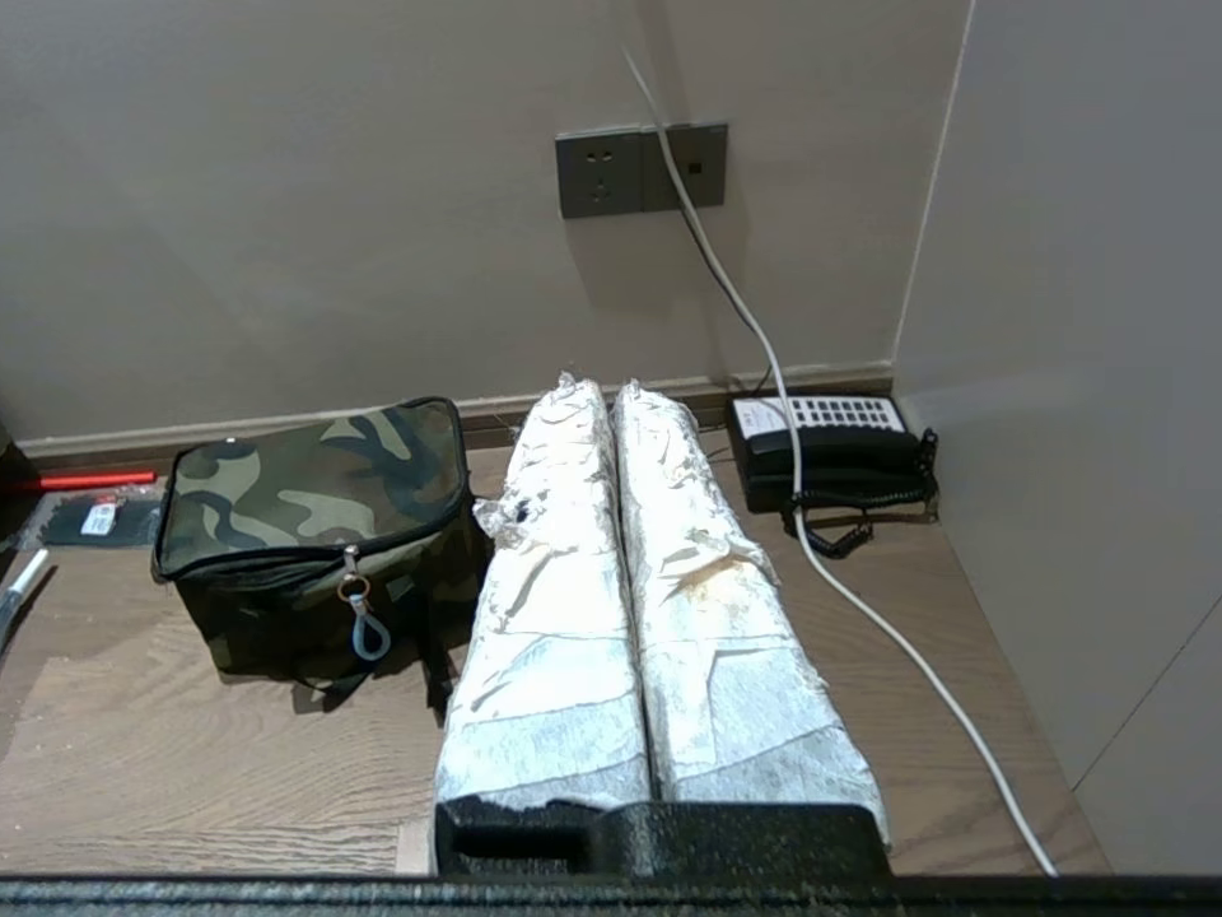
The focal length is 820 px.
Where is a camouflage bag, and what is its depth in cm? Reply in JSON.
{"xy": [322, 545], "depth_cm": 77.7}
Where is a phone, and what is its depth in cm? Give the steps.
Location: (866, 460)
Endpoints: (737, 465), (934, 455)
Apparent span = sqrt((934 - 737)^2 + (465 - 455)^2) = 197 px
Real span: about 22.0 cm
Distance from the camera = focal length * real span / apparent span = 820 * 22.0 / 197 = 91.6 cm
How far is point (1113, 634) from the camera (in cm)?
64.0
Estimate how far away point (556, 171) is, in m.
0.855
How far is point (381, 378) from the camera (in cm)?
103.7
